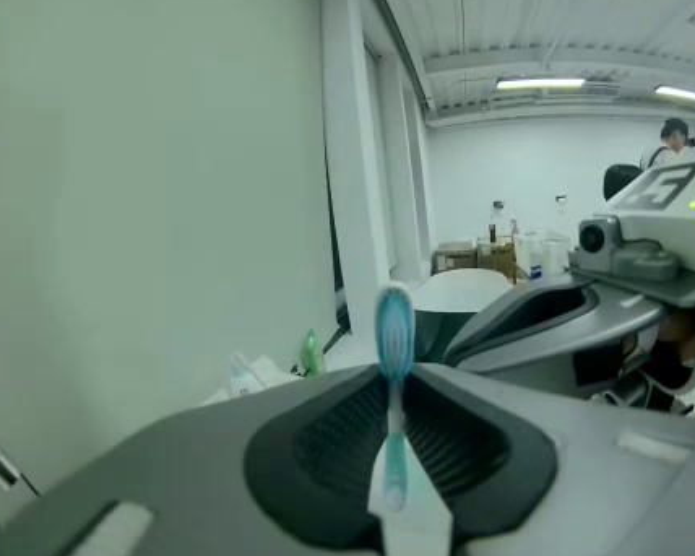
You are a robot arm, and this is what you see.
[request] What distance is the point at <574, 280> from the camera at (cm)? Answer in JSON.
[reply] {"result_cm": 11.0}
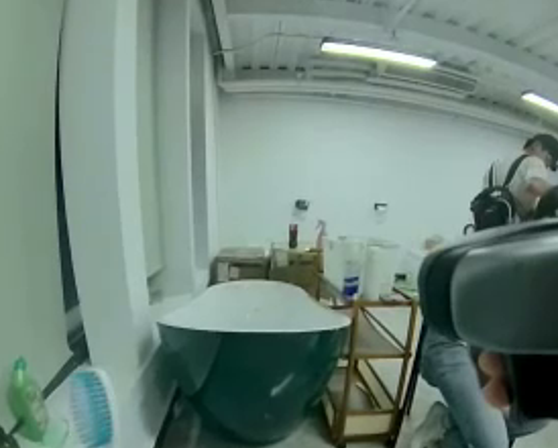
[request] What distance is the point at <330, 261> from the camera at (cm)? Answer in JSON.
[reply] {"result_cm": 137.8}
